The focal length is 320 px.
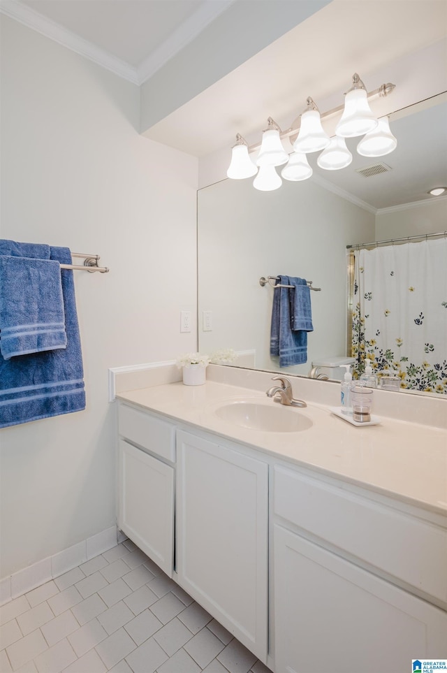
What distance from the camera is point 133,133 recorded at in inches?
67.7

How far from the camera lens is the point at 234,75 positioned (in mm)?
1295

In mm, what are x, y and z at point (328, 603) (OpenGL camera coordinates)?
(272, -691, -839)

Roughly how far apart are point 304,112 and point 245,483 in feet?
4.74

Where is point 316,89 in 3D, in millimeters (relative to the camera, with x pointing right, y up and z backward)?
(387, 1032, -1355)

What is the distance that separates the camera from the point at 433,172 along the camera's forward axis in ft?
3.76

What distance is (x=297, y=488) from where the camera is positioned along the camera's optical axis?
895 millimetres

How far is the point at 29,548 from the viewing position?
1428 mm

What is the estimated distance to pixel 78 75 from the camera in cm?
152

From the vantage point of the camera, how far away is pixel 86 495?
161cm

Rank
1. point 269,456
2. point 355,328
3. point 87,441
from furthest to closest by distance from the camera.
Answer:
point 87,441, point 355,328, point 269,456

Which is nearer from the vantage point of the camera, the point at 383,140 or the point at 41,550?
the point at 383,140

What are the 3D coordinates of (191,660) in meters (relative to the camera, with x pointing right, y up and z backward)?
(-0.11, -1.13, -1.13)

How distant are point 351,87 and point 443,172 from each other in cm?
47

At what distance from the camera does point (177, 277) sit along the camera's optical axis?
1.94 m

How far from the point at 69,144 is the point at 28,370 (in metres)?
1.05

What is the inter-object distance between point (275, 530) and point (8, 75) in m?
1.97

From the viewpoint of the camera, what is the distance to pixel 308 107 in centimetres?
133

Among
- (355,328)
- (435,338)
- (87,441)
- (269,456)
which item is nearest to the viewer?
(269,456)

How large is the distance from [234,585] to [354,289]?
3.88 feet

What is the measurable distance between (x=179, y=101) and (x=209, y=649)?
2248 millimetres

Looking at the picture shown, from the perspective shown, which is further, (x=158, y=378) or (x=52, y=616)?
(x=158, y=378)

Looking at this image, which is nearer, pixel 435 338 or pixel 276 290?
pixel 435 338
